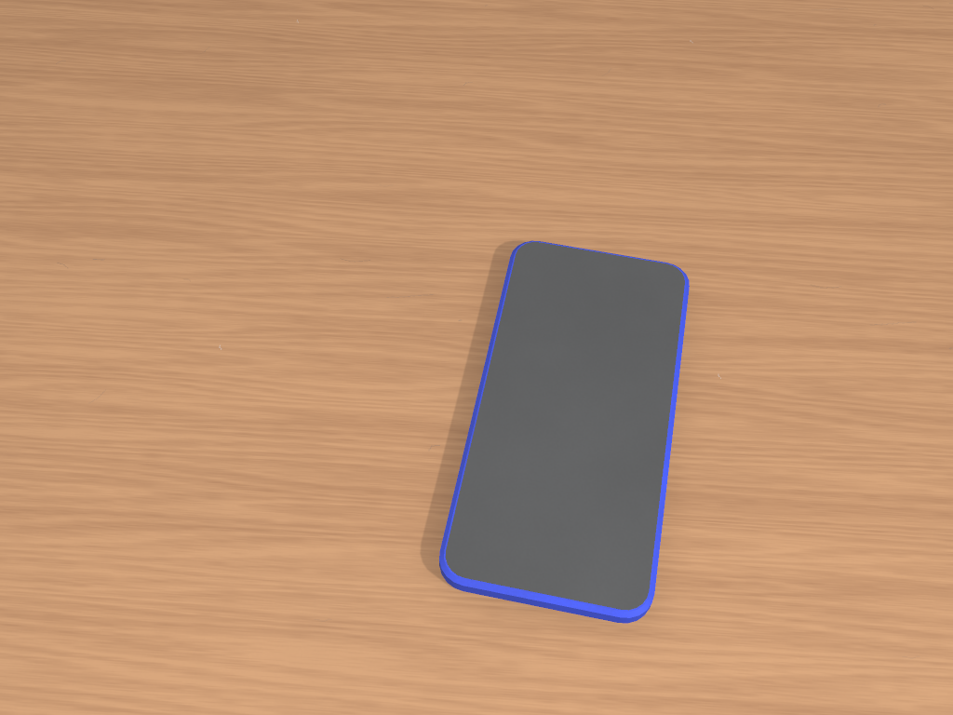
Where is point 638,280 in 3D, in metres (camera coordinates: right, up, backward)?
(0.061, 0.029, -0.384)

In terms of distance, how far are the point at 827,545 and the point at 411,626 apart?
0.457ft

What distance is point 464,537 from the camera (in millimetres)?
326

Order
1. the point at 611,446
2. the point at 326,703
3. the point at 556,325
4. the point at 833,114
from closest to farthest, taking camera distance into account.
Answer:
the point at 326,703, the point at 611,446, the point at 556,325, the point at 833,114

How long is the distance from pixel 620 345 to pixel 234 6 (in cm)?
25.8

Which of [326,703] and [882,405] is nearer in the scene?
[326,703]

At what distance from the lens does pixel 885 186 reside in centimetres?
42.3

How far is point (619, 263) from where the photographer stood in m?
0.388

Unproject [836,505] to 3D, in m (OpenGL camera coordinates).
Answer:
(0.122, -0.050, -0.343)

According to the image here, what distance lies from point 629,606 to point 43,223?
27.2 cm

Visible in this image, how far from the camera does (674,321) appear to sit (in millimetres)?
374

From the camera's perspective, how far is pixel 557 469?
34.0 cm

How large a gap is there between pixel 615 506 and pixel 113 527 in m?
0.166

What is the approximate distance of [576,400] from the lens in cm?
35.5

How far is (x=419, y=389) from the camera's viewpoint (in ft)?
1.200

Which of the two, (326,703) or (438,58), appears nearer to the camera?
(326,703)

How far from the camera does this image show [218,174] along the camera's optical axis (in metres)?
0.421

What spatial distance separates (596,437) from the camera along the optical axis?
1.138 feet

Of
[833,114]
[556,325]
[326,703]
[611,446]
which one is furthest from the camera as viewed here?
[833,114]

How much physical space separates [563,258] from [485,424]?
79mm

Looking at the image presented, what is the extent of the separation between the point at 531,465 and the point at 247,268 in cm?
14.0

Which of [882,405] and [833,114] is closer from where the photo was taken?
[882,405]

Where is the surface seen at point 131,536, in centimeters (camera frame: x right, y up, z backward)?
(-11.3, -5.9, -33.3)
